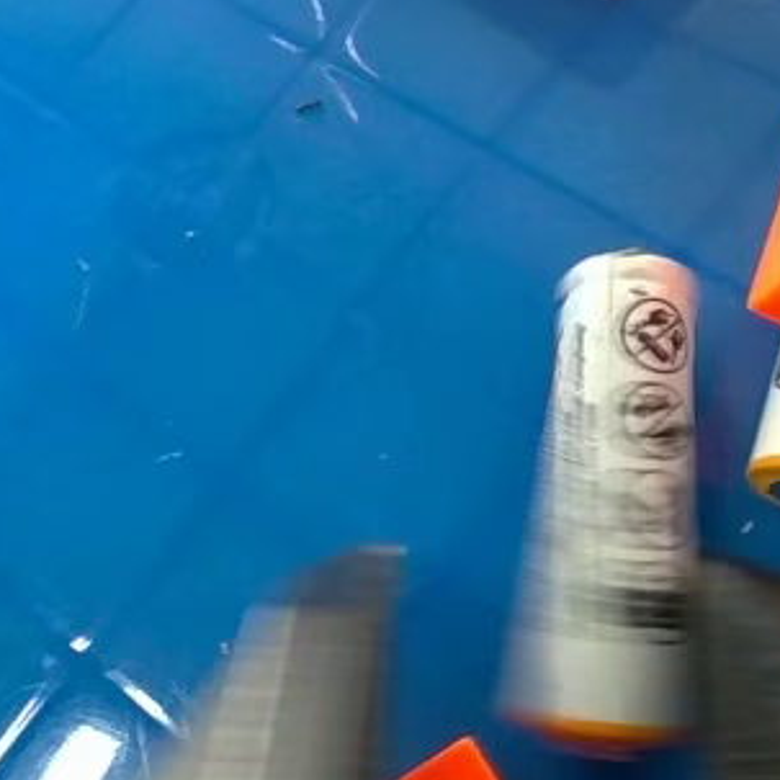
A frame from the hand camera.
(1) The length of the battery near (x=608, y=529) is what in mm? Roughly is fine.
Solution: 53 mm.
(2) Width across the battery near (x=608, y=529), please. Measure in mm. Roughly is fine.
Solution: 16 mm.
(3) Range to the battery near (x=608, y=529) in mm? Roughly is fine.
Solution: 103 mm.
